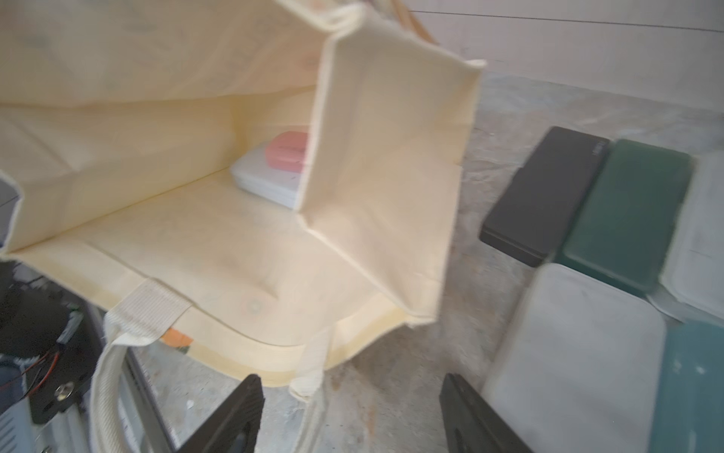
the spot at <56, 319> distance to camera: 31.1 centimetres
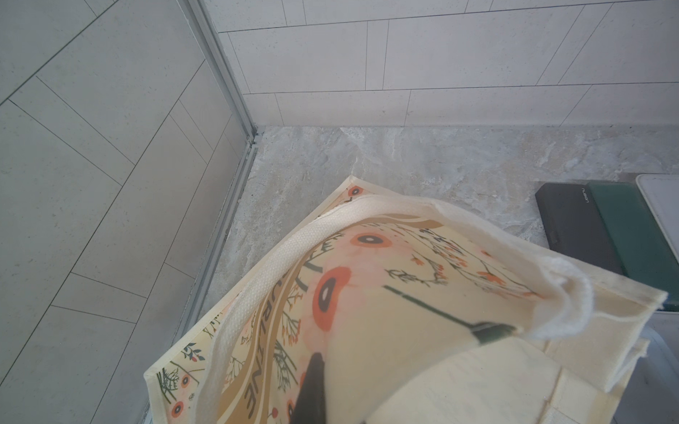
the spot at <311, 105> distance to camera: 58.3 centimetres
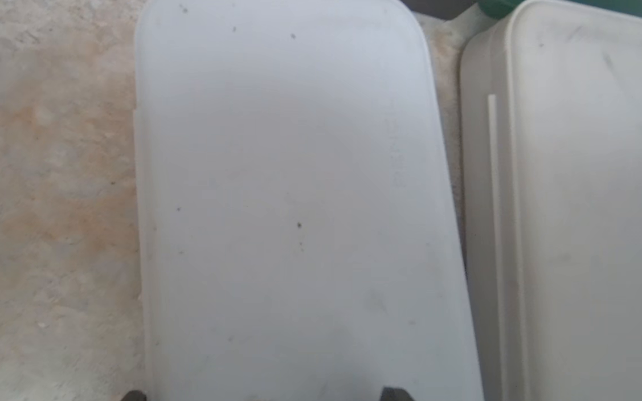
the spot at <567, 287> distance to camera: 13.0 centimetres
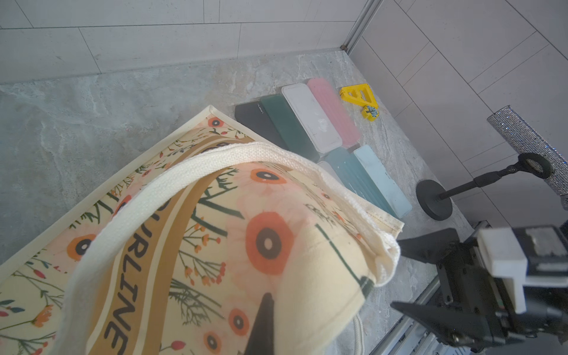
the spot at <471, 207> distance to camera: 65.0 centimetres
